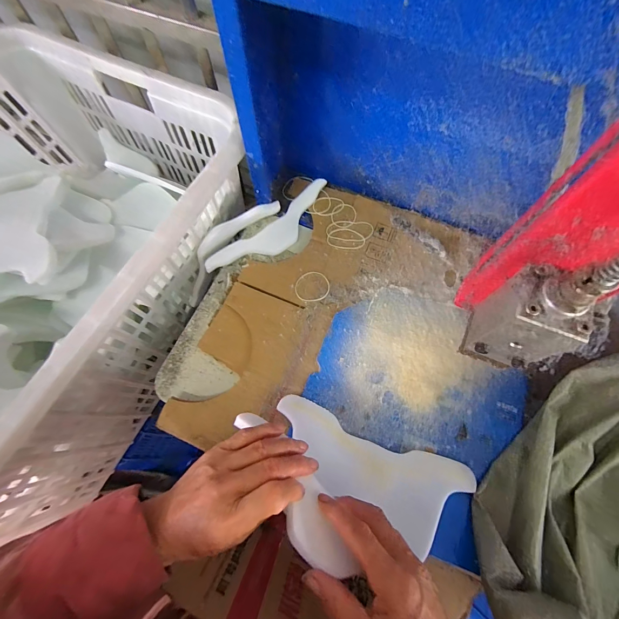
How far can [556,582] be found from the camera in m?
0.338

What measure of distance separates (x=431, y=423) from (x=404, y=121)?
1.390ft

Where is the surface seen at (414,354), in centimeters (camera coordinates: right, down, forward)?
(15.5, 6.7, 45.9)

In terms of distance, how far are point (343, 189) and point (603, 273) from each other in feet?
1.686

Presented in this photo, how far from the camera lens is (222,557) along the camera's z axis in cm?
36.7

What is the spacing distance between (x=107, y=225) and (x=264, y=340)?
362mm

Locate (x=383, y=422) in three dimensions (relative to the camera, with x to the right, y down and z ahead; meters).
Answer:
(0.102, 0.157, 0.428)

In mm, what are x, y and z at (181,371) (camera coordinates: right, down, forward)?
(-195, 95, 470)

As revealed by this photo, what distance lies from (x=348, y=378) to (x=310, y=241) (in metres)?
0.250

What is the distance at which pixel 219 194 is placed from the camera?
0.539 meters

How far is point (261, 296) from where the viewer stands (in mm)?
503

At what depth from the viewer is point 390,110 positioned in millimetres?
429

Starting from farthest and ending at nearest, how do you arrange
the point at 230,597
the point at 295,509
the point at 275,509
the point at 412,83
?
the point at 412,83 > the point at 230,597 > the point at 295,509 > the point at 275,509

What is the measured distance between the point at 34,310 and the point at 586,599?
2.660 ft

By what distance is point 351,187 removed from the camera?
1.915ft

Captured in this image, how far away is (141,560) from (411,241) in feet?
1.747

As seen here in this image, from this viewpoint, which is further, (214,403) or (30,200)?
(30,200)

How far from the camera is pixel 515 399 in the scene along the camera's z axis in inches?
17.10

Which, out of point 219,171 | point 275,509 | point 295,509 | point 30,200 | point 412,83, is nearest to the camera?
point 275,509

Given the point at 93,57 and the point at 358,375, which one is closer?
the point at 358,375

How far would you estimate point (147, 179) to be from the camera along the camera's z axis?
1.964 feet

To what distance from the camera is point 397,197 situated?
55.6cm

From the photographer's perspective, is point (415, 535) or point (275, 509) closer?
point (275, 509)
